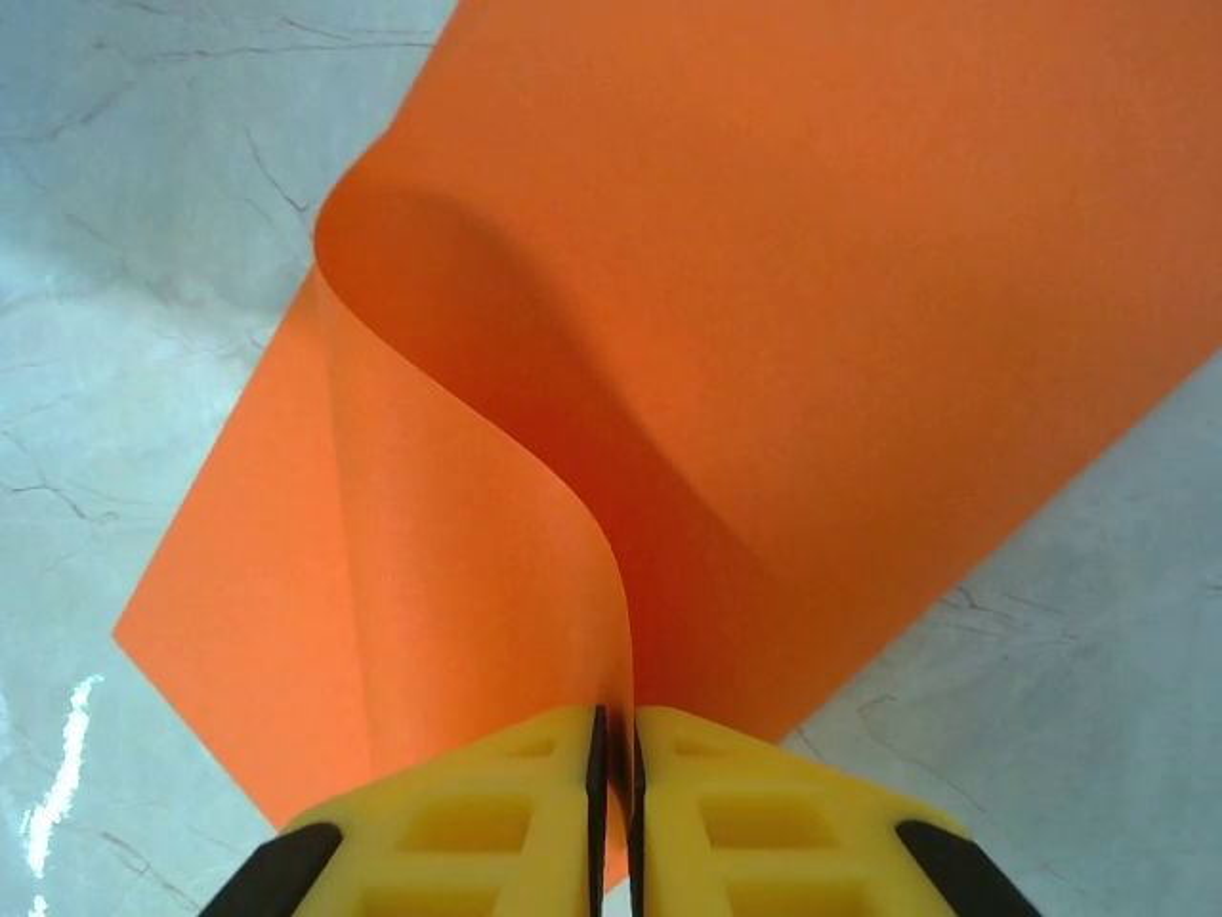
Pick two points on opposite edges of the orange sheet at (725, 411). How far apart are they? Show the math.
Actual size ≈ 12.5 cm
Edge pixels: (235, 411), (1142, 411)
Size in the image = 1142 − 235 = 907 px
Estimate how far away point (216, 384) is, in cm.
12.4
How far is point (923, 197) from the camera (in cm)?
8.2
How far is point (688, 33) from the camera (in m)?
0.089
